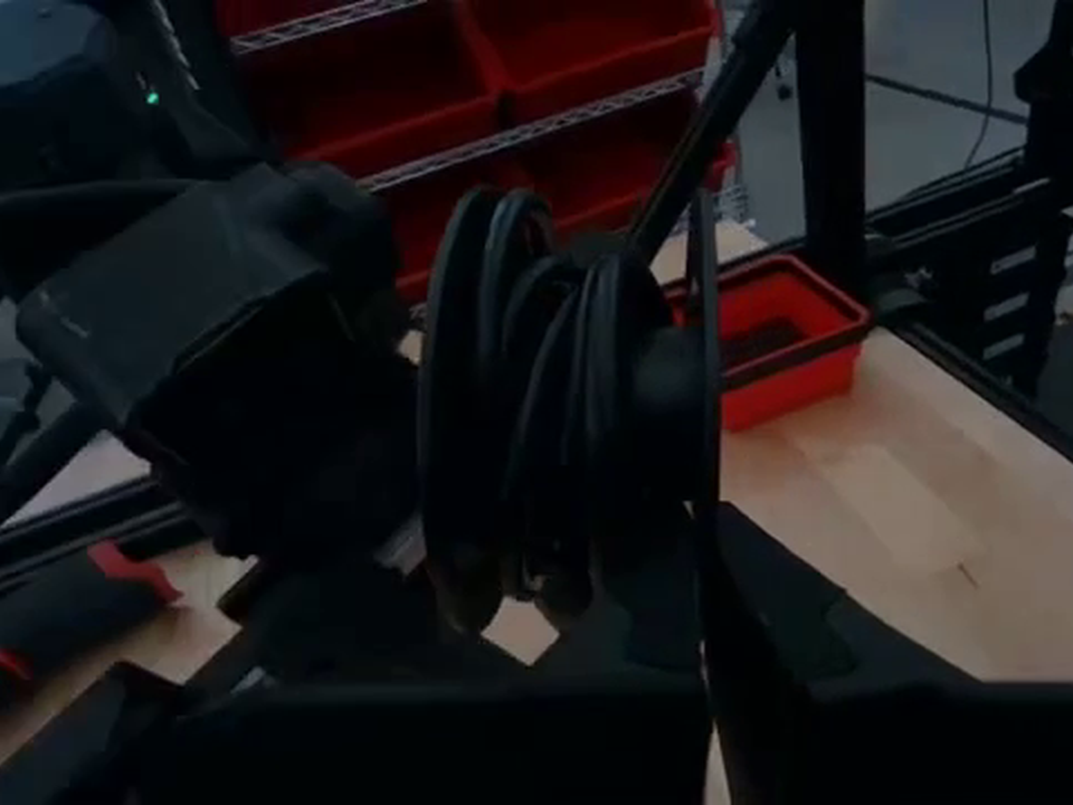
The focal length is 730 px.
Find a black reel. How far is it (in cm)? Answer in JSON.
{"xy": [568, 390], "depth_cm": 10.8}
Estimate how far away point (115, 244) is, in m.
0.14
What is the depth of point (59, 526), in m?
0.49
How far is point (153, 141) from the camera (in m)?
0.17
